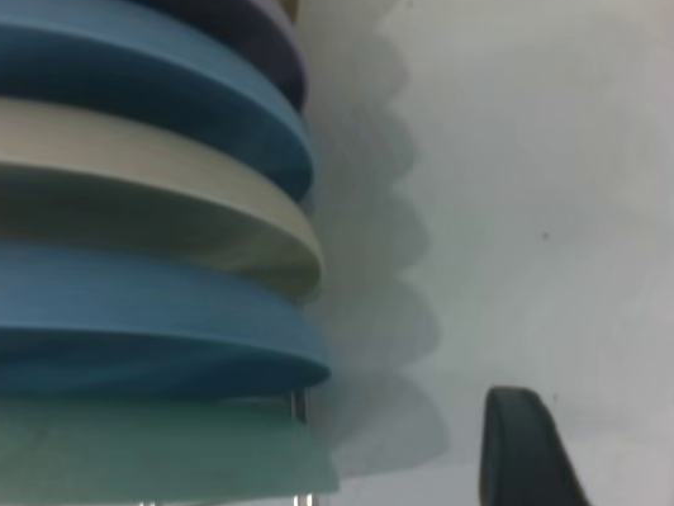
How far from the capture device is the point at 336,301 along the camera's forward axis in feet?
1.108

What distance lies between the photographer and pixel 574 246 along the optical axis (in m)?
0.292

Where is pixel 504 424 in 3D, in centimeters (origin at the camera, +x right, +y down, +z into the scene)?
(2.4, 2.4, 10.9)

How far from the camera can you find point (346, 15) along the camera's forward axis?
1.183 ft

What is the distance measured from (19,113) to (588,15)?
21.7cm

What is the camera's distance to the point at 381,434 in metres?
0.317

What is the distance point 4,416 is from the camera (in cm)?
17.9

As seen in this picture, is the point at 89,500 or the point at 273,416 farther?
the point at 273,416

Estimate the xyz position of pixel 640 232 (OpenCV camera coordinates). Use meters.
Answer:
(0.109, -0.007, 0.282)

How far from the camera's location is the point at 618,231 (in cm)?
28.5

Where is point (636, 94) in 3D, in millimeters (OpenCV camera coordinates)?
(111, -59, 290)

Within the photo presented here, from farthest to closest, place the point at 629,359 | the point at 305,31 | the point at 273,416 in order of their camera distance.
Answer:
the point at 305,31, the point at 629,359, the point at 273,416

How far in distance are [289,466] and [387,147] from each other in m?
0.162

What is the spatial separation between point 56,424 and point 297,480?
0.073 meters

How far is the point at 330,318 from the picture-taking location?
0.338 m

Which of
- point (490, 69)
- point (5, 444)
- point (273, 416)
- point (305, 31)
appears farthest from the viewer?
point (305, 31)

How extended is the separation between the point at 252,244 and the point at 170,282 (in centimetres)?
4.8

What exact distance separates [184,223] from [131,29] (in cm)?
5.5

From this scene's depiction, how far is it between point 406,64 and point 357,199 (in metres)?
0.063

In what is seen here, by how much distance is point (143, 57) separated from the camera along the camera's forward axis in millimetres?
210

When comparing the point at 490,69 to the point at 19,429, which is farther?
the point at 490,69

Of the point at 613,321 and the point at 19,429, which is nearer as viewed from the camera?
the point at 19,429

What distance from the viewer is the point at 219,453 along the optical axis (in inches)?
8.09
